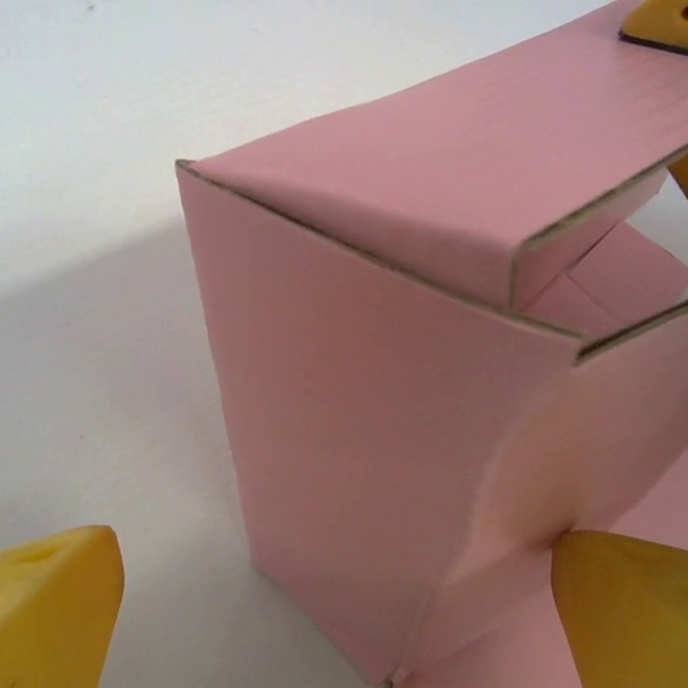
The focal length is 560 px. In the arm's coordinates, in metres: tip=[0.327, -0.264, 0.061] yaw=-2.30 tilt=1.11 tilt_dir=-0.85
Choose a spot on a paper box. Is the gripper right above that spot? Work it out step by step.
Paper box: pixel (370, 430)
Spot straight below the gripper: (347, 552)
Error right in the image ≈ -0.004 m
Error up in the image ≈ 0.006 m
Image right, in the arm's axes = (cos(yaw), sin(yaw)) = (cos(-2.30), sin(-2.30)) = (-0.666, -0.746)
Image up, in the arm's axes = (-sin(yaw), cos(yaw)) = (0.746, -0.666)
Move = error right × image right + error up × image up = -0.004 × (-0.666, -0.746) + 0.006 × (0.746, -0.666) = (0.007, -0.001) m
New position = tip + move = (0.327, -0.264) + (0.007, -0.001) = (0.334, -0.265) m
Length of the move = √(0.007² + (-0.001)²) = 0.007 m
Lined up (within 0.02 m)? 0.007 < 0.02, so yes
